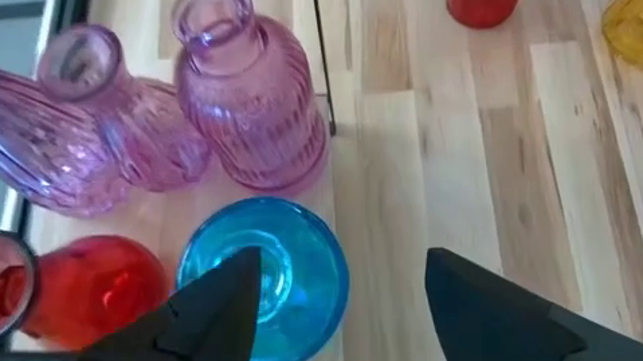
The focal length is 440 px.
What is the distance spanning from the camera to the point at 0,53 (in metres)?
1.48

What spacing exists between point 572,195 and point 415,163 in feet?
0.34

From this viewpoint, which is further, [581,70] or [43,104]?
[581,70]

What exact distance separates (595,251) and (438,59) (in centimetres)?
17.0

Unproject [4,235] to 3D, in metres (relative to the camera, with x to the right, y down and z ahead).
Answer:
(-0.121, 0.021, 0.160)

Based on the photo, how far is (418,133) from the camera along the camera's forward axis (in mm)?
315

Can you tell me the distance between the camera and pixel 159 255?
0.26m

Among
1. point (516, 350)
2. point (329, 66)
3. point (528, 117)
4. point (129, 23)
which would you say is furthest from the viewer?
point (129, 23)

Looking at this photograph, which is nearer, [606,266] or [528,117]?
[606,266]

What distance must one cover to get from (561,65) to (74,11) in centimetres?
39.7

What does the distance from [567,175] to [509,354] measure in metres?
0.26

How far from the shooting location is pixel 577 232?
0.925 feet

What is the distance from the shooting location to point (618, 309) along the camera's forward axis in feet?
0.87

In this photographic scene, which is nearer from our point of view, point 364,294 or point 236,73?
point 236,73

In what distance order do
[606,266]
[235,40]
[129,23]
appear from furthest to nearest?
[129,23] > [606,266] > [235,40]

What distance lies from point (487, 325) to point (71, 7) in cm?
42.2

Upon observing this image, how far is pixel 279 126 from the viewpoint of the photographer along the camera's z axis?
0.634 feet

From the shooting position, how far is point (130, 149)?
0.699 feet

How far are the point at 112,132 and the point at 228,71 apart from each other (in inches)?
2.90

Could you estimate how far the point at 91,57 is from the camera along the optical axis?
17.2cm

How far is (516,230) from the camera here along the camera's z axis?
286 mm

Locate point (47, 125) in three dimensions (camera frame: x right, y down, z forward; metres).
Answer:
(-0.132, -0.027, 0.206)

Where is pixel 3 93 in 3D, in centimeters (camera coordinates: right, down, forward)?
(-13.8, -3.8, 18.4)
